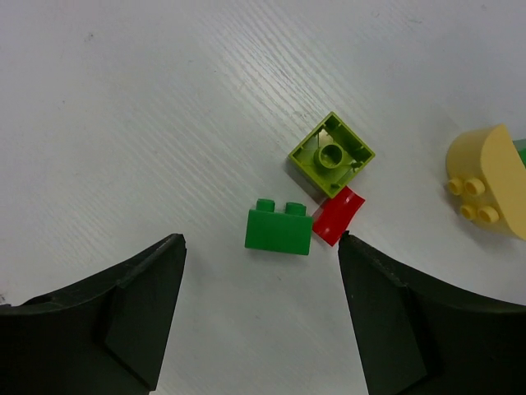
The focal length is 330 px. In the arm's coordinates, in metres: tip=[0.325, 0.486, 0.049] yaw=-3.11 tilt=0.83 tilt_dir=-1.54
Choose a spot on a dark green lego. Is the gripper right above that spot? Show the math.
Dark green lego: at (279, 230)
Where the gripper would land: (260, 238)
Gap right in the picture ≈ 0.009 m
Gap up in the picture ≈ 0.005 m
Picture right, in the arm's axes = (cos(yaw), sin(yaw)) = (cos(-3.11), sin(-3.11)) = (-1.000, -0.032)
Picture up, in the arm's axes = (-sin(yaw), cos(yaw)) = (0.032, -1.000)
Move = gap right * picture right + gap up * picture up = 0.009 * (-1.000, -0.032) + 0.005 * (0.032, -1.000) = (-0.009, -0.005) m
Goal = tip + move = (0.325, 0.486) + (-0.009, -0.005) = (0.316, 0.481) m
Distance to move = sqrt((-0.009)^2 + (-0.005)^2) = 0.010 m
Lined up (within 0.02 m)? 0.010 < 0.02, so yes
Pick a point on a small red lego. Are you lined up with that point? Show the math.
Small red lego: at (340, 216)
Where the gripper would land: (260, 238)
Gap right in the picture ≈ 0.042 m
Gap up in the picture ≈ 0.010 m
Picture right, in the arm's axes = (cos(yaw), sin(yaw)) = (cos(-3.11), sin(-3.11)) = (-1.000, -0.032)
Picture up, in the arm's axes = (-sin(yaw), cos(yaw)) = (0.032, -1.000)
Move = gap right * picture right + gap up * picture up = 0.042 * (-1.000, -0.032) + 0.010 * (0.032, -1.000) = (-0.042, -0.011) m
Goal = tip + move = (0.325, 0.486) + (-0.042, -0.011) = (0.283, 0.475) m
Distance to move = sqrt((-0.042)^2 + (-0.011)^2) = 0.043 m
Lined up (within 0.02 m)? 0.043 >= 0.02, so no
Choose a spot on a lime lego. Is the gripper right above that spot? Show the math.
Lime lego: at (331, 154)
Where the gripper would land: (260, 238)
Gap right in the picture ≈ 0.037 m
Gap up in the picture ≈ 0.042 m
Picture right, in the arm's axes = (cos(yaw), sin(yaw)) = (cos(-3.11), sin(-3.11)) = (-1.000, -0.032)
Picture up, in the arm's axes = (-sin(yaw), cos(yaw)) = (0.032, -1.000)
Move = gap right * picture right + gap up * picture up = 0.037 * (-1.000, -0.032) + 0.042 * (0.032, -1.000) = (-0.036, -0.043) m
Goal = tip + move = (0.325, 0.486) + (-0.036, -0.043) = (0.289, 0.443) m
Distance to move = sqrt((-0.036)^2 + (-0.043)^2) = 0.056 m
Lined up (within 0.02 m)? 0.056 >= 0.02, so no
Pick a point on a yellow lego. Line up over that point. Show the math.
Yellow lego: at (485, 181)
Where the gripper would land: (260, 238)
Gap right in the picture ≈ 0.109 m
Gap up in the picture ≈ 0.028 m
Picture right, in the arm's axes = (cos(yaw), sin(yaw)) = (cos(-3.11), sin(-3.11)) = (-1.000, -0.032)
Picture up, in the arm's axes = (-sin(yaw), cos(yaw)) = (0.032, -1.000)
Move = gap right * picture right + gap up * picture up = 0.109 * (-1.000, -0.032) + 0.028 * (0.032, -1.000) = (-0.108, -0.031) m
Goal = tip + move = (0.325, 0.486) + (-0.108, -0.031) = (0.217, 0.455) m
Distance to move = sqrt((-0.108)^2 + (-0.031)^2) = 0.112 m
Lined up to begin with (within 0.02 m)? 0.112 >= 0.02, so no
